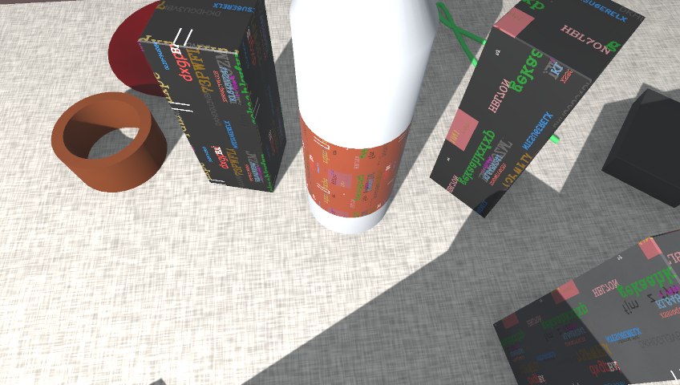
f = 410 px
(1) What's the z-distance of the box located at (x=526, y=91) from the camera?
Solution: about 30 centimeters
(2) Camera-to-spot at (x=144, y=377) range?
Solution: about 36 centimeters
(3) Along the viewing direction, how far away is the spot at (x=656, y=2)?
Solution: about 61 centimeters
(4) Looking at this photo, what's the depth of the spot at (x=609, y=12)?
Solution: about 29 centimeters
